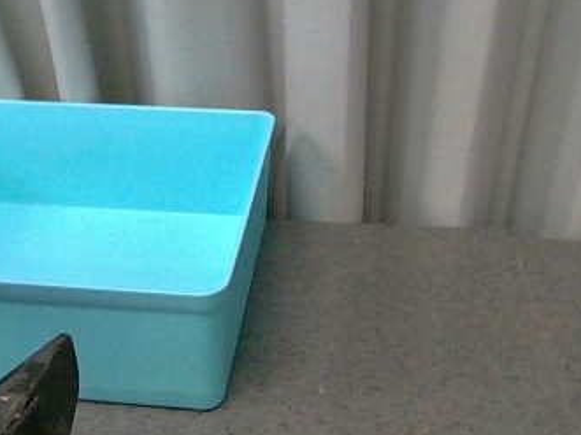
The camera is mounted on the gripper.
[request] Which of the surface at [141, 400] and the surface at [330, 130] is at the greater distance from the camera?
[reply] surface at [330, 130]
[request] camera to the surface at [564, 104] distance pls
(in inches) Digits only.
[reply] 23.1
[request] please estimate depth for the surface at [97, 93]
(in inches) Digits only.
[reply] 23.5
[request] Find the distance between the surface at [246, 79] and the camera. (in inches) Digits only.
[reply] 23.4
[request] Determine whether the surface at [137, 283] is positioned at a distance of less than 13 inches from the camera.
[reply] no
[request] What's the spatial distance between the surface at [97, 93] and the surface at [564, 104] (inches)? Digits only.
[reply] 15.7
